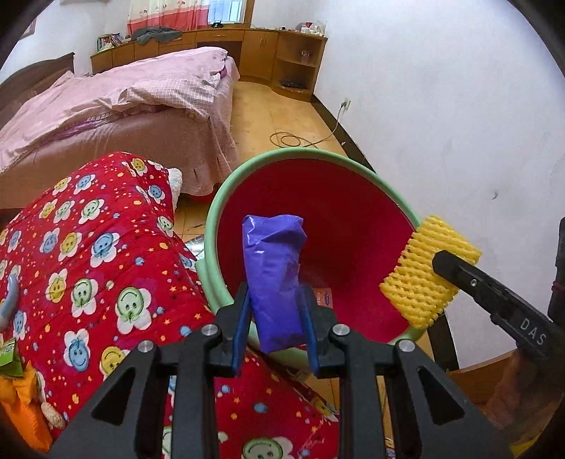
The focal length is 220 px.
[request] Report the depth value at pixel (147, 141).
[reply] Roughly 59.9 centimeters from the viewpoint.
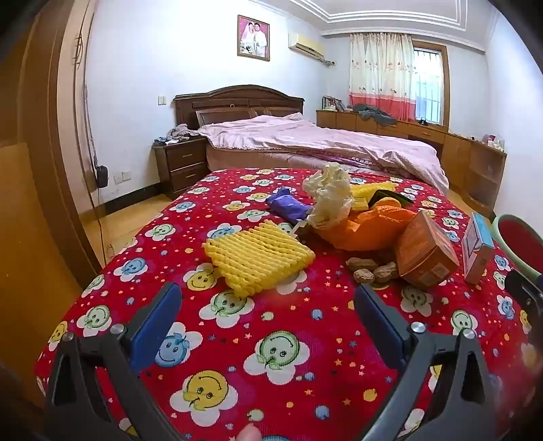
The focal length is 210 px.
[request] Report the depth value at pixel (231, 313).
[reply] Roughly 14.7 centimeters from the viewpoint.
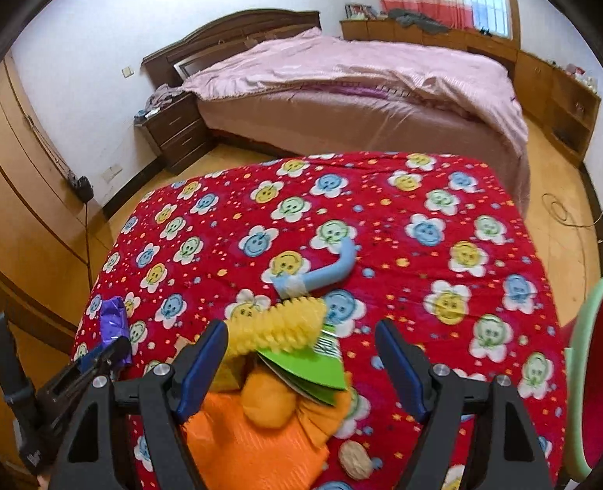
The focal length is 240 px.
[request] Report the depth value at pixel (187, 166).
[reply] Roughly 160.9 centimeters from the viewpoint.
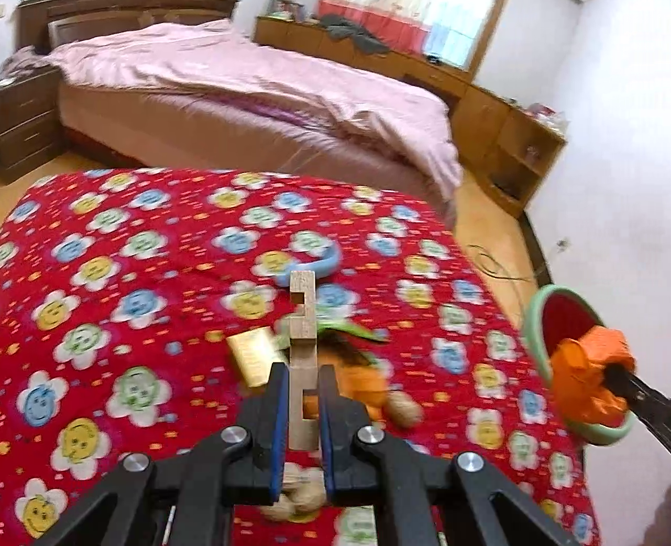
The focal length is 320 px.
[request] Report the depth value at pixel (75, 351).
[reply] Roughly 16.0 centimeters from the viewpoint.
